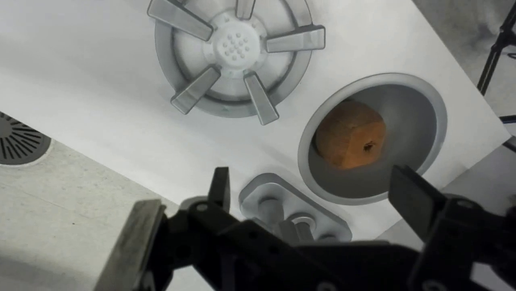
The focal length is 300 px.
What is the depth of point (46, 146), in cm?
91.3
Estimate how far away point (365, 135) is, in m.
0.336
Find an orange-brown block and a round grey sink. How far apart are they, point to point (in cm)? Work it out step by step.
Orange-brown block: pixel (355, 137), depth ≈ 33.3 cm
Round grey sink: pixel (411, 117), depth ≈ 34.9 cm
Gap in the image plane ≈ 7.5 cm
Depth gap = 34.9 - 33.3 = 1.6 cm
Distance = √(gap in the image plane² + depth gap²) = √(7.5² + 1.6²) = 7.7 cm
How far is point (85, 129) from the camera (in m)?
0.298
